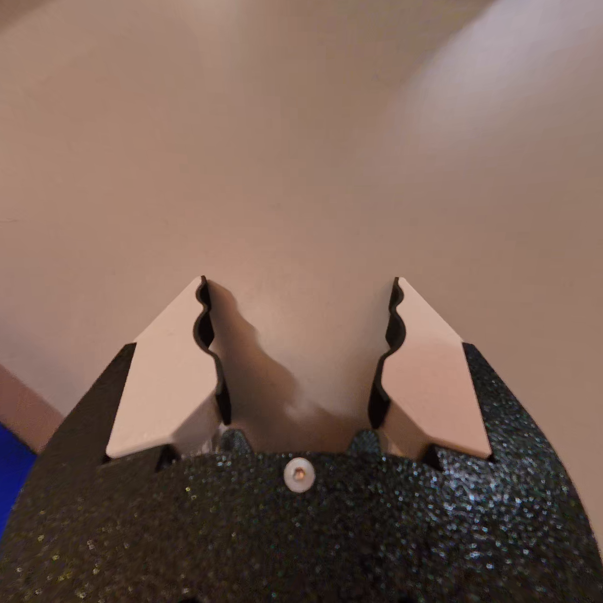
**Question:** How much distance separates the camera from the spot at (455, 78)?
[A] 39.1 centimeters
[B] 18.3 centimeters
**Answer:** [B] 18.3 centimeters

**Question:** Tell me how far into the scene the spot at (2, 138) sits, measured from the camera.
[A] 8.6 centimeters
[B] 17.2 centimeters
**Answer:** [B] 17.2 centimeters

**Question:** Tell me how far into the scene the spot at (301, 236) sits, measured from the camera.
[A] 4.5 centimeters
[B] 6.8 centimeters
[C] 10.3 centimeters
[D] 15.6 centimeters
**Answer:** [D] 15.6 centimeters

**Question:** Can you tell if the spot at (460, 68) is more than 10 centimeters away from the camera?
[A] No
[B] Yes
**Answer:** [B] Yes

